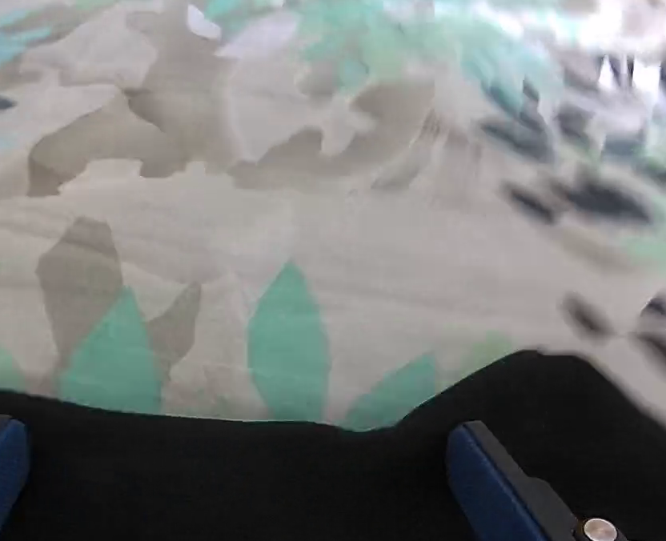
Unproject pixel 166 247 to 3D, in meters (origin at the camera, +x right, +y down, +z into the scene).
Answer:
(-0.055, -0.008, 0.157)

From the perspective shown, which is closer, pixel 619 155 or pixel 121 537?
pixel 121 537

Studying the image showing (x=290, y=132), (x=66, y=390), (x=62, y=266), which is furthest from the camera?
(x=290, y=132)

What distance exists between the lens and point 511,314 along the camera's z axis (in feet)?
0.537

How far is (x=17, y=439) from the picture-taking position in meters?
0.096

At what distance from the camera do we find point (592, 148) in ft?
0.809

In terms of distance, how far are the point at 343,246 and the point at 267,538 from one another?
0.099 m

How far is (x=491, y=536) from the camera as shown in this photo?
3.49 inches

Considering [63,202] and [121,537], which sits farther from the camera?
[63,202]

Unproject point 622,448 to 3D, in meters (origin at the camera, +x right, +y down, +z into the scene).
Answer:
(0.086, 0.049, 0.118)

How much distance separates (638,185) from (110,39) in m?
0.302

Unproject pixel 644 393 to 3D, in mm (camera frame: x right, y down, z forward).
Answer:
(117, 43, 152)

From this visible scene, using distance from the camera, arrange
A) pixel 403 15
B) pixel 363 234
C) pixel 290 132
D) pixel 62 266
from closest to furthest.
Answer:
pixel 62 266 → pixel 363 234 → pixel 290 132 → pixel 403 15

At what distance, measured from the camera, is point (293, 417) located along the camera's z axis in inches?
5.12

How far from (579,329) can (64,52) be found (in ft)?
0.912

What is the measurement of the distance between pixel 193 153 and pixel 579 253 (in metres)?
0.165

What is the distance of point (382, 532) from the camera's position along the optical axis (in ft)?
0.337

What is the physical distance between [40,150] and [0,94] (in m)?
0.062

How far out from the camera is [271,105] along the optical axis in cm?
21.4

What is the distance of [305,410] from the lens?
0.432 ft

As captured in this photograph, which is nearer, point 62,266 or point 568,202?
point 62,266

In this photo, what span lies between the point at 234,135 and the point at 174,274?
0.075 metres

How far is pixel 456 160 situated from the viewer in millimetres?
212
